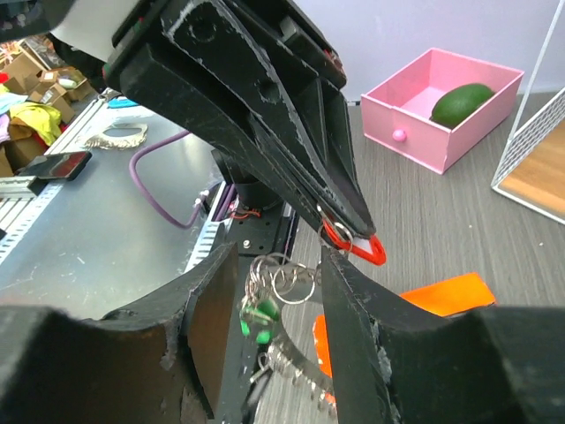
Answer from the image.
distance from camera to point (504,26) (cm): 53
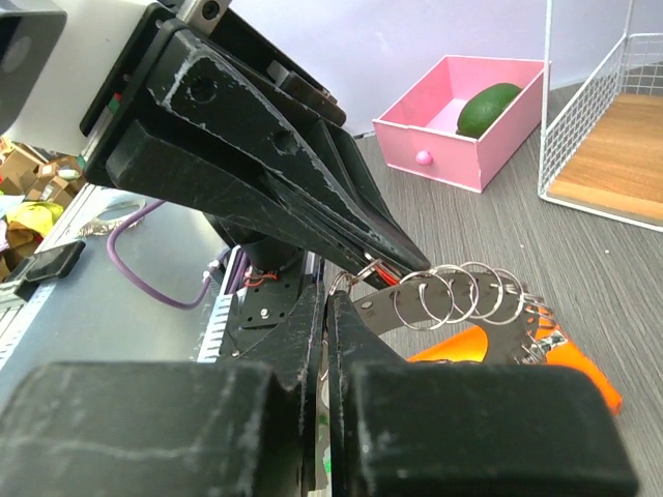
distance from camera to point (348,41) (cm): 60
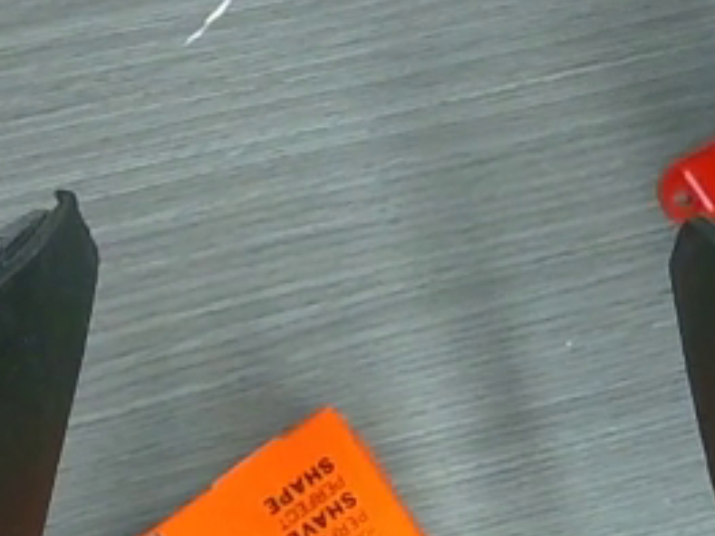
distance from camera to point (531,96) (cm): 32
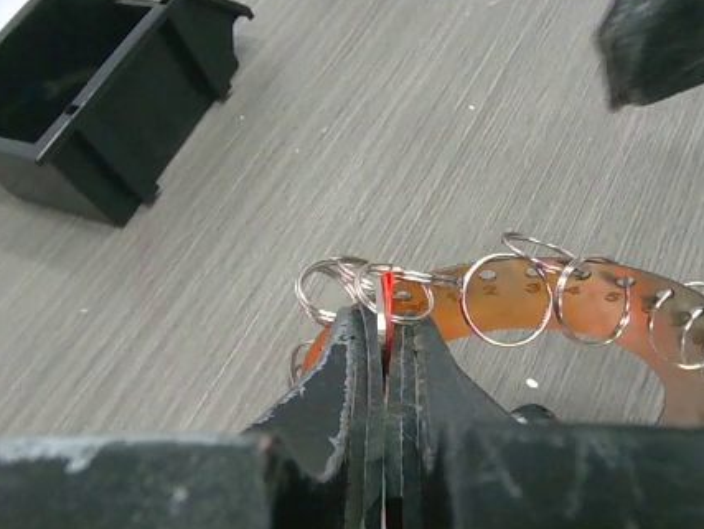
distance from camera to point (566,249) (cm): 30
